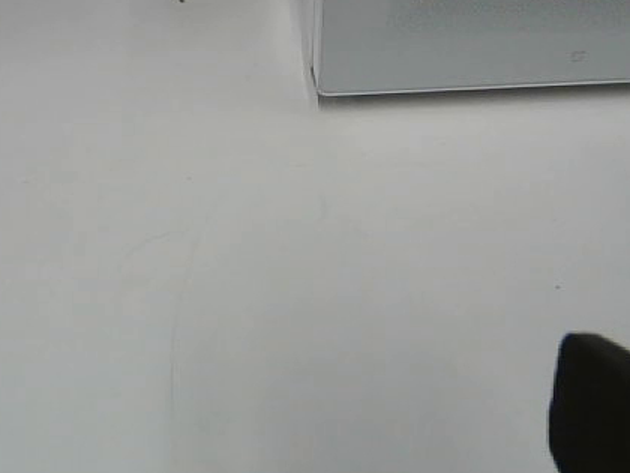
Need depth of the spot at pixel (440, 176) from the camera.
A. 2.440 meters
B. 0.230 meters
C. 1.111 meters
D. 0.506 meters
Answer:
D.
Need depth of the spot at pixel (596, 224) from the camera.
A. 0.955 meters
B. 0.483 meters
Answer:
B.
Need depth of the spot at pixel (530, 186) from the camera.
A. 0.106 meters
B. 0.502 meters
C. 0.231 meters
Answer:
B.
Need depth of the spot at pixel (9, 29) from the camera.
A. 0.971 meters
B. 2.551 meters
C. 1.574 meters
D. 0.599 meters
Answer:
D.
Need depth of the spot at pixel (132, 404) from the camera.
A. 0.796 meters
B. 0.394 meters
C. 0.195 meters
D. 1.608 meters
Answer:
B.
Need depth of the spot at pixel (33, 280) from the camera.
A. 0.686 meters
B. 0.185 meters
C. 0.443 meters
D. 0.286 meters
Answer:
C.
